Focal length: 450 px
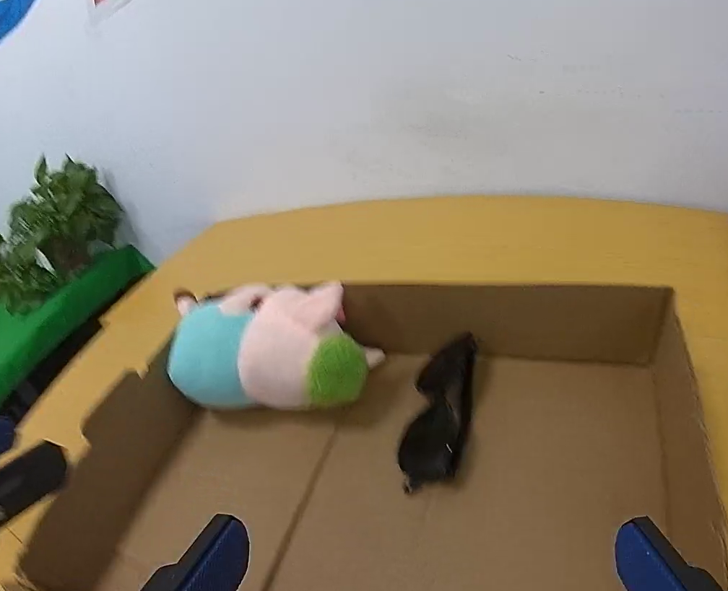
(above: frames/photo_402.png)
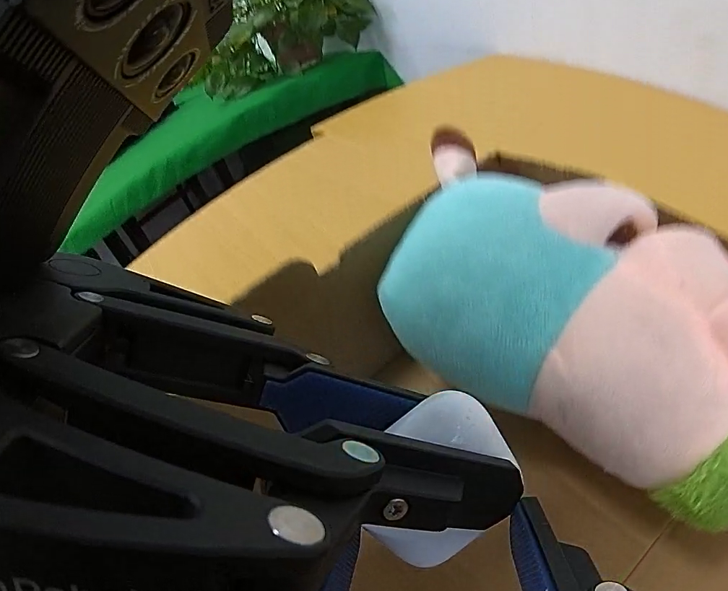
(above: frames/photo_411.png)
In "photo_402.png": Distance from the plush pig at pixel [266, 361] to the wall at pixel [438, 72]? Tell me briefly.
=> I'd say 21.8 inches.
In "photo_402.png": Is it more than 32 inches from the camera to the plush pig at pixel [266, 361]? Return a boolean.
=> False
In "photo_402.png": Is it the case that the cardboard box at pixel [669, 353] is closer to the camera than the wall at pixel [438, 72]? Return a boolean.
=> True
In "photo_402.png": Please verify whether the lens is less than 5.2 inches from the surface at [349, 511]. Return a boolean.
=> False
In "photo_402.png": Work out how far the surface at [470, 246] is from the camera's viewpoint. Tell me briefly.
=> Its depth is about 23.1 inches.
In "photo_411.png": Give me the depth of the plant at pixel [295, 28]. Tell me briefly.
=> I'd say 33.0 inches.
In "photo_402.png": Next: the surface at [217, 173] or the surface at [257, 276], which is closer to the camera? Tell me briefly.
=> It's the surface at [257, 276].
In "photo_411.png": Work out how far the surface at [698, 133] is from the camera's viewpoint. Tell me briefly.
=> I'd estimate 14.3 inches.
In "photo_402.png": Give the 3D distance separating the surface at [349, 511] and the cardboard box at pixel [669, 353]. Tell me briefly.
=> Estimated: 10.2 inches.
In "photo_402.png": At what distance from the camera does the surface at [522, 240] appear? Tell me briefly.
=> Close to 22.5 inches.
